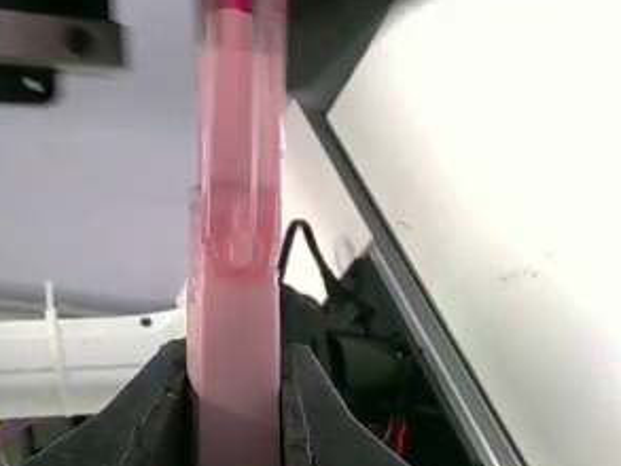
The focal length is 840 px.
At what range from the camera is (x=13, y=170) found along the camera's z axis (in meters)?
0.719

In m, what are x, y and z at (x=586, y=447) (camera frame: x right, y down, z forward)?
(0.152, 0.119, 0.462)

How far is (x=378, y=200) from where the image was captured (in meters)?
0.654

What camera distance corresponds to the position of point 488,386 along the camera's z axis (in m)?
0.528

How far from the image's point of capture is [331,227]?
0.686 meters

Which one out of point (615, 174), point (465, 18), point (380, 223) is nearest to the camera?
point (615, 174)

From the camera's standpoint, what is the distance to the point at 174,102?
723 mm

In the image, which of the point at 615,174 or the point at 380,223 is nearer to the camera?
the point at 615,174

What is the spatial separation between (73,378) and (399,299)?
0.238m

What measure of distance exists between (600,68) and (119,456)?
46.9cm

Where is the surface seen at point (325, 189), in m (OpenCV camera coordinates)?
(0.012, -0.036, 0.703)

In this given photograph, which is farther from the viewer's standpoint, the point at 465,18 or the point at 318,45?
the point at 465,18

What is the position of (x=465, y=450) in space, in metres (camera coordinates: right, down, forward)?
(0.097, 0.137, 0.523)

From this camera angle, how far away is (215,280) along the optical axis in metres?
0.114

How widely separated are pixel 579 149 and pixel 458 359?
0.521ft

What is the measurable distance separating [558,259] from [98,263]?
48.3cm

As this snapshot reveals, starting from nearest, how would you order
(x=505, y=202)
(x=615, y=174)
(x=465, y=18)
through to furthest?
(x=615, y=174) < (x=505, y=202) < (x=465, y=18)

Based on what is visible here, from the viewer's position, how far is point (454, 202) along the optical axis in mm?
584

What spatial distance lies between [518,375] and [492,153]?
149 mm

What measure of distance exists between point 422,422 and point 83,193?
0.384m

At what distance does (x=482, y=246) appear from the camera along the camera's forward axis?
55.5 centimetres

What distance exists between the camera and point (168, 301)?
890 mm
